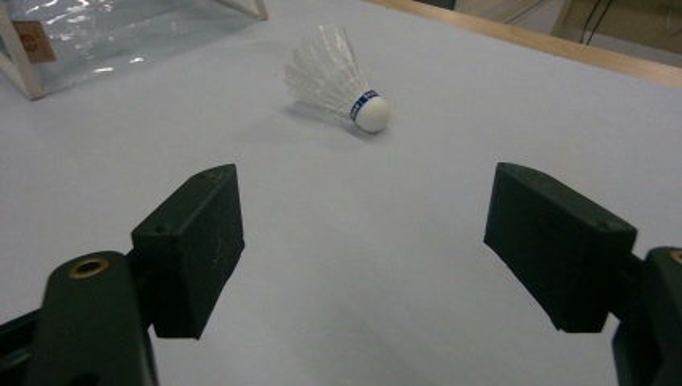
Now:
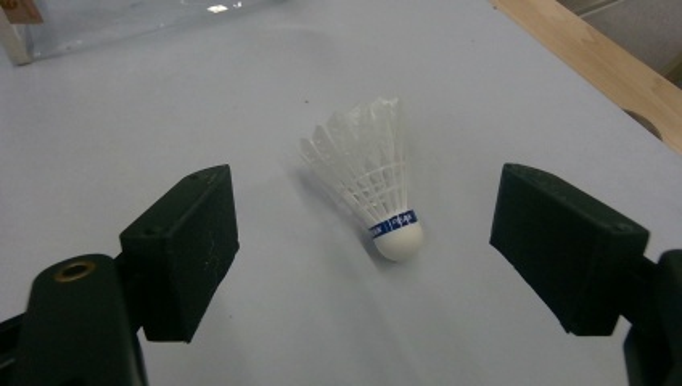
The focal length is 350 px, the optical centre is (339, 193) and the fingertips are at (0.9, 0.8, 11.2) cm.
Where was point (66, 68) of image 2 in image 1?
[75, 94]
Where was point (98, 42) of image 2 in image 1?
[96, 76]
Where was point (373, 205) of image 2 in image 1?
[347, 93]
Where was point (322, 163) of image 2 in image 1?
[303, 78]
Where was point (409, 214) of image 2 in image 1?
[372, 92]
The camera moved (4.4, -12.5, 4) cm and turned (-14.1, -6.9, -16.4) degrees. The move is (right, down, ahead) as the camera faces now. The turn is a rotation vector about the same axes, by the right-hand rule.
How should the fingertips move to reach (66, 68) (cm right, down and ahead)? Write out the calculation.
In image 1: (75, 94)
Lens distortion: small
With the camera's turn undone = (75, 94) rotated by (14.1, 6.9, 16.4) degrees = (158, -67)
Parallax in y = -67 - 68 = -135 px
Pixels from centre = -67 - 193 = -260 px
Depth = (focal length × move down - pixels from centre × move ahead) / parallax = (350 × (-12.5) - (-260) × 4) / (-135) = (-4375 - (-1040)) / (-135) = -3335 / (-135) = 24.7 cm
Right of the camera ≈ -19.5 cm
Down from the camera ≈ -9.0 cm
Offset = (right, down, depth) - fingertips = (-19.5, -9.0, 24.7) - (0.9, 0.8, 11.2) = (-20.4, -9.8, 13.5) cm
Between the fingers? no
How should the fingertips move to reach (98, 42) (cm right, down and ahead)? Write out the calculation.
In image 1: (96, 76)
Lens distortion: small
With the camera's turn undone = (96, 76) rotated by (14.1, 6.9, 16.4) degrees = (181, -83)
Parallax in y = -83 - 42 = -125 px
Pixels from centre = -83 - 193 = -276 px
Depth = (focal length × move down - pixels from centre × move ahead) / parallax = (350 × (-12.5) - (-276) × 4) / (-125) = (-4375 - (-1104)) / (-125) = -3271 / (-125) = 26.2 cm
Right of the camera ≈ -18.2 cm
Down from the camera ≈ -11.5 cm
Offset = (right, down, depth) - fingertips = (-18.2, -11.5, 26.2) - (0.9, 0.8, 11.2) = (-19.1, -12.3, 15.0) cm
Between the fingers? no
